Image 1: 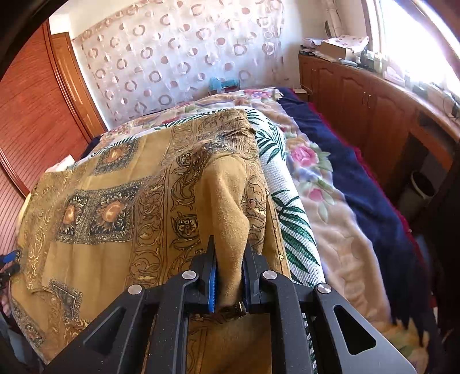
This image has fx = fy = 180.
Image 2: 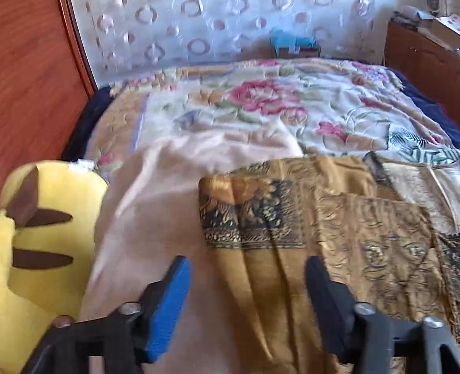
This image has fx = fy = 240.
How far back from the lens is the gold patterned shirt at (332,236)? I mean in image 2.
Measured from the camera, the gold patterned shirt at (332,236) is 0.133 meters away.
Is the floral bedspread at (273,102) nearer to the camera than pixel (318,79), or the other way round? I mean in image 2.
Between the floral bedspread at (273,102) and pixel (318,79), the nearer to the camera turns out to be the floral bedspread at (273,102).
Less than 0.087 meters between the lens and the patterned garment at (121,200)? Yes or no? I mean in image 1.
no
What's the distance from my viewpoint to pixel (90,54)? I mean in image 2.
Looking through the camera, pixel (90,54) is about 1.458 meters away.
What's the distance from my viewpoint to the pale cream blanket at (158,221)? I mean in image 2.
From the lens, the pale cream blanket at (158,221) is about 0.151 meters away.
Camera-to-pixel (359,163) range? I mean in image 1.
Relative to the camera, pixel (359,163) sits at a depth of 0.495 meters.
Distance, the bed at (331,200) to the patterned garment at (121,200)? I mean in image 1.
The 3D distance between the bed at (331,200) and the patterned garment at (121,200) comes to 0.475 meters.
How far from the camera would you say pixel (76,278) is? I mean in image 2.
In camera coordinates, pixel (76,278) has a depth of 0.257 meters.
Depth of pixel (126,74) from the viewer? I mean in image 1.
The distance from the camera to pixel (126,74) comes out to 1.365 meters.
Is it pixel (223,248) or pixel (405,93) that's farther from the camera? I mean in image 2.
For pixel (223,248) versus pixel (405,93), the deeper object is pixel (405,93).
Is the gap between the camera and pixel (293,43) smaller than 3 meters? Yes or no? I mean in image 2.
yes
